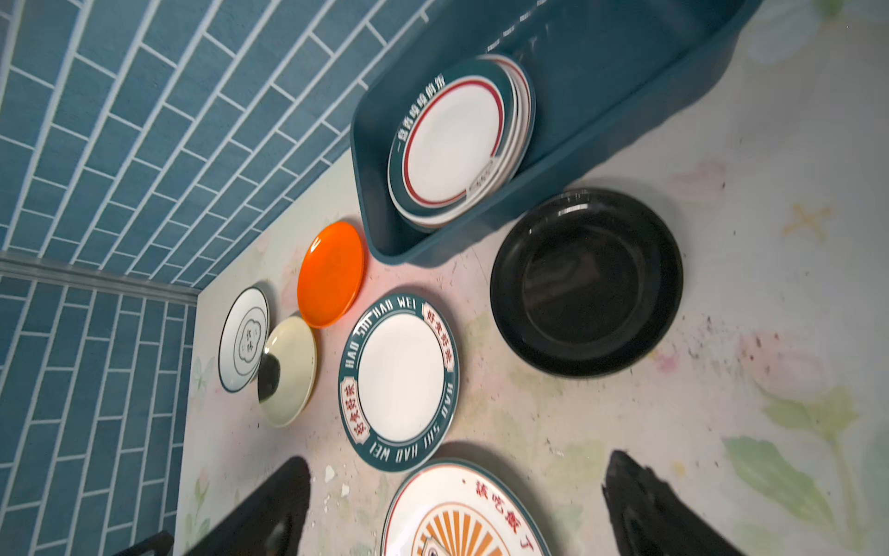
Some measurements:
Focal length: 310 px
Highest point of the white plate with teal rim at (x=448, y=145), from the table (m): 0.034
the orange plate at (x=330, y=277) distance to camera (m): 0.479
